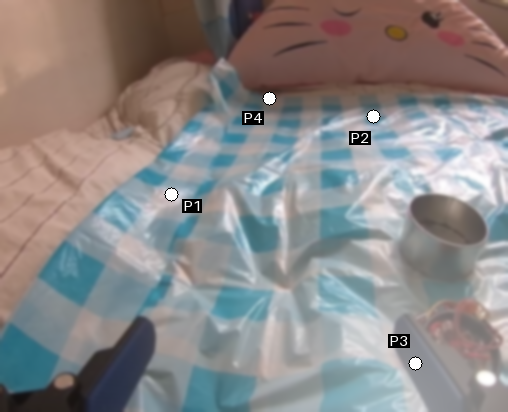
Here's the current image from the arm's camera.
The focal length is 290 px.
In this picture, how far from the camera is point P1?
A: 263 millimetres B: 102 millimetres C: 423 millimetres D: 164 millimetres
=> C
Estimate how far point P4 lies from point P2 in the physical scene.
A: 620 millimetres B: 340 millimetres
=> B
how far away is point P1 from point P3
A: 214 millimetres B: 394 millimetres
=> B
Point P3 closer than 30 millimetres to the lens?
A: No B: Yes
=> A
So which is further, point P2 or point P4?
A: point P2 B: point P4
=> B
